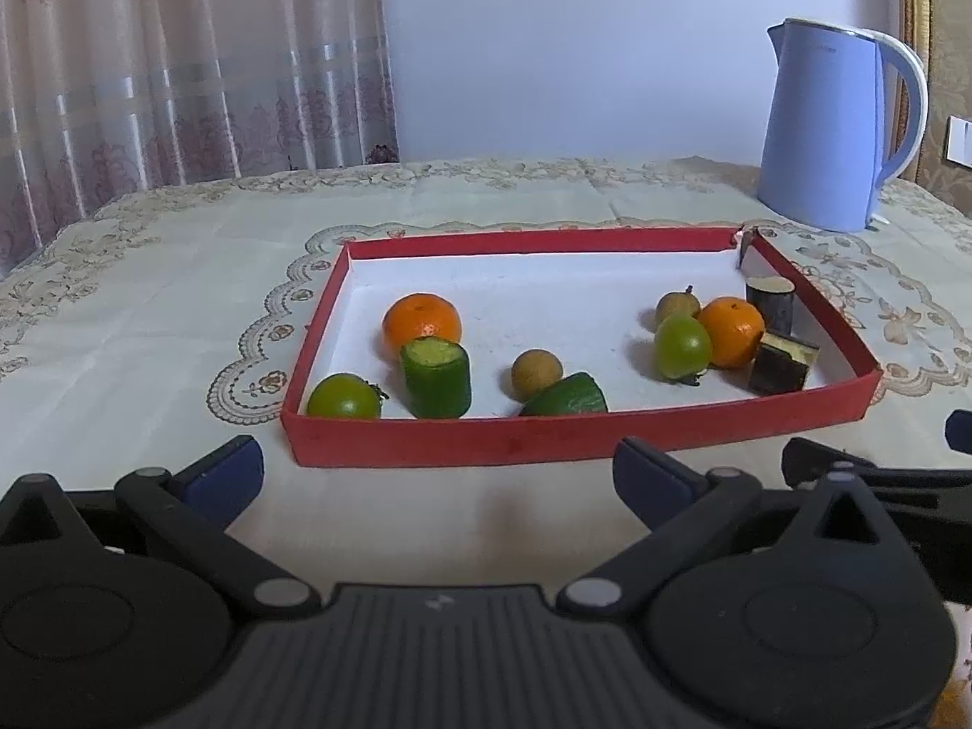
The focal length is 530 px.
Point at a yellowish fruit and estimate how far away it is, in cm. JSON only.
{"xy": [538, 369], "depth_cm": 25.7}
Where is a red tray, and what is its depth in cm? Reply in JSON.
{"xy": [582, 288], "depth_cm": 36.2}
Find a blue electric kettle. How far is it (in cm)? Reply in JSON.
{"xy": [824, 175], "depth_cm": 44.6}
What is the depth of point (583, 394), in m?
0.226
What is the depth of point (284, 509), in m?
0.215
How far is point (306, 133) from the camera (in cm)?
117.5
